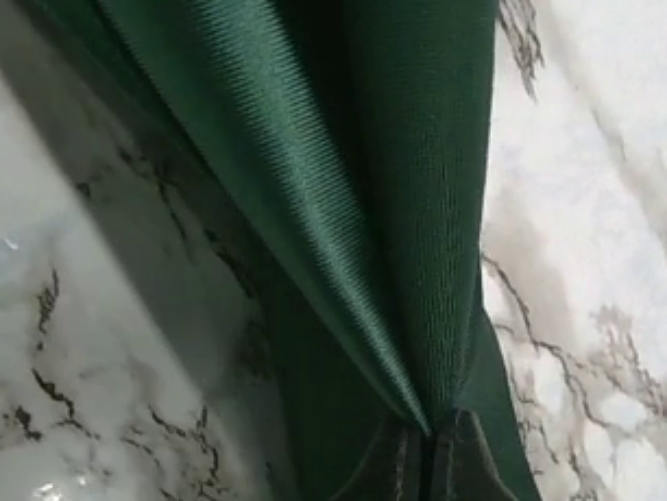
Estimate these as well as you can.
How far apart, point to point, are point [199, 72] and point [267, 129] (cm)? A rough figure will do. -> Estimated: 1cm.
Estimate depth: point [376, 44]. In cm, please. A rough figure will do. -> 12cm from the camera.
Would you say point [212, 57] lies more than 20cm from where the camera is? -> no
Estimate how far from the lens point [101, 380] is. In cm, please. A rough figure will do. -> 16cm, roughly.
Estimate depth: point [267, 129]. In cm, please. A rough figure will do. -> Estimated at 12cm.
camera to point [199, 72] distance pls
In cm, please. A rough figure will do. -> About 12cm.
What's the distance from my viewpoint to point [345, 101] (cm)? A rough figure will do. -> Somewhere near 12cm.
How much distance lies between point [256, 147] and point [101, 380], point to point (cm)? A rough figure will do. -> Roughly 6cm in a straight line.
